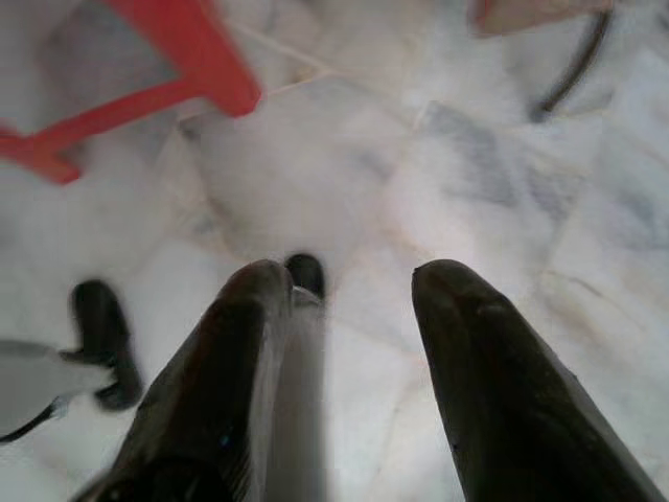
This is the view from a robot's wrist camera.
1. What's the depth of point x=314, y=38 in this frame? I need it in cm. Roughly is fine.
about 62 cm
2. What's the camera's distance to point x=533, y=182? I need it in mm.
about 637 mm
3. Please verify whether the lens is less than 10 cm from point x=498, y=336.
yes
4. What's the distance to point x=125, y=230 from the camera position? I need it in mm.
about 623 mm
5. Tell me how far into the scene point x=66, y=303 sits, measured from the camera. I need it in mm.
about 624 mm
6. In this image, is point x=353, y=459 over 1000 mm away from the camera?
no
